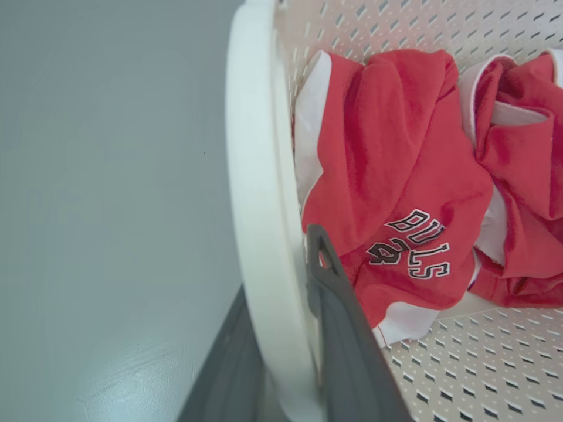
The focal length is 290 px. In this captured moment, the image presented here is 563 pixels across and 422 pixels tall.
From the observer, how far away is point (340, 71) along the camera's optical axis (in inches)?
5.11

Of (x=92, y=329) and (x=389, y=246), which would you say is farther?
(x=92, y=329)

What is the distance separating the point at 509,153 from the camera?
0.458ft

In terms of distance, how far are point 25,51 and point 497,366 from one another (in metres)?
0.533

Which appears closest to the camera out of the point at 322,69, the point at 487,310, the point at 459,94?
the point at 322,69

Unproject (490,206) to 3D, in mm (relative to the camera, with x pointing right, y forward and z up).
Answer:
(116, 152, 3)

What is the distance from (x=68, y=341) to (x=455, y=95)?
28.8 centimetres

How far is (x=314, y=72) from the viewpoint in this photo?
128 millimetres

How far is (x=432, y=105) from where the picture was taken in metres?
0.137

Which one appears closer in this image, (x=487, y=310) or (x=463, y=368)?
(x=463, y=368)

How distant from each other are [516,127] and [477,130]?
0.018 m

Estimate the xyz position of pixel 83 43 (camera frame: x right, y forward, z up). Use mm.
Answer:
(-218, 321, 185)

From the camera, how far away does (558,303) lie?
17.3 cm

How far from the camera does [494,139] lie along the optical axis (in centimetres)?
14.5

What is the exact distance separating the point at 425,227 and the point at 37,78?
0.415m

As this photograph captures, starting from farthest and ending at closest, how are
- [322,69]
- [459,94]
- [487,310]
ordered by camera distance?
[487,310] > [459,94] > [322,69]

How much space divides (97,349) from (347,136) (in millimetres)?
214

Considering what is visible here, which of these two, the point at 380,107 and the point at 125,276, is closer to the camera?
the point at 380,107

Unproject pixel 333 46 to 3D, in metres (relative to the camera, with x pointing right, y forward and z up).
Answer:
(0.026, 0.142, 0.081)

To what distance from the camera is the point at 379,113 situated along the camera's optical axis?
0.128 metres

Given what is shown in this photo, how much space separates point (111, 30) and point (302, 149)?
327mm

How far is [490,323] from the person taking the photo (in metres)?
0.172

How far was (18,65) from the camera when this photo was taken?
0.335 metres
